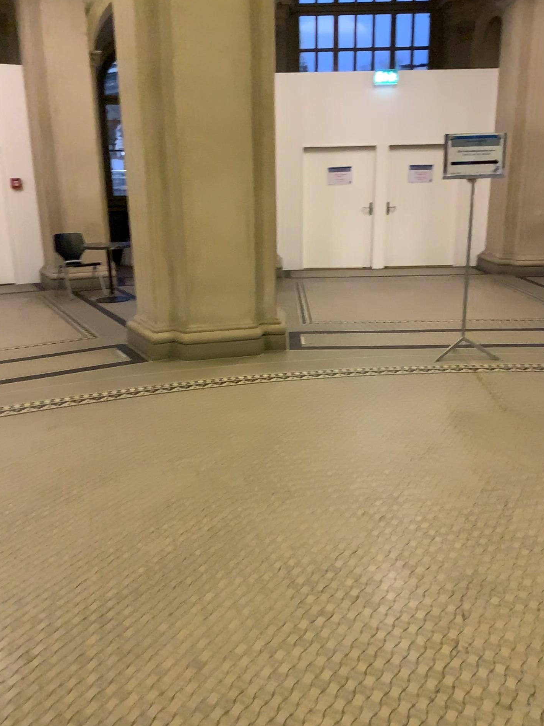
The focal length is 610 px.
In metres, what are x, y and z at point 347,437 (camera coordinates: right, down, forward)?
(0.43, 0.42, 3.47)

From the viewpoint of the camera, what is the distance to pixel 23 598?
2.15 metres

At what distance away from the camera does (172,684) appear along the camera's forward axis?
5.80ft

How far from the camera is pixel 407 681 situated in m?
1.77

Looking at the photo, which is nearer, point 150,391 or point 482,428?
point 482,428

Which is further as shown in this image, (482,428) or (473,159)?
(473,159)

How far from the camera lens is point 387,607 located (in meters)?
2.08

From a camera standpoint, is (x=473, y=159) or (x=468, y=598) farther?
(x=473, y=159)

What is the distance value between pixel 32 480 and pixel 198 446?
87cm

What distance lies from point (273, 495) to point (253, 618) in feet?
2.78

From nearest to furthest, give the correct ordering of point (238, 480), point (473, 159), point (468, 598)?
point (468, 598)
point (238, 480)
point (473, 159)

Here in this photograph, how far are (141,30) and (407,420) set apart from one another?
11.4 feet

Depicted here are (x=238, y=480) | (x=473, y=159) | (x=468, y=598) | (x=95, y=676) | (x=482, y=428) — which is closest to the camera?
(x=95, y=676)

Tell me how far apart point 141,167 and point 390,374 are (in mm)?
2554

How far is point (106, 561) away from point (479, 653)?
1.36 meters

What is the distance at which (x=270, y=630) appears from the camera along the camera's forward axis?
1.98 metres

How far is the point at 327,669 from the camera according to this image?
5.95 feet

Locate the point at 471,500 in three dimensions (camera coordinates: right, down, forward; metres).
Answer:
(0.90, 0.62, 2.75)

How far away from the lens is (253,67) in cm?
470

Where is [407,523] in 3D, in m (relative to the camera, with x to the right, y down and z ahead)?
(0.57, 0.68, 2.58)

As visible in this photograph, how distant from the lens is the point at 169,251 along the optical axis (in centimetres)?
493

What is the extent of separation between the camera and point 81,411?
394cm

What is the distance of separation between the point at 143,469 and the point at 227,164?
9.03 ft
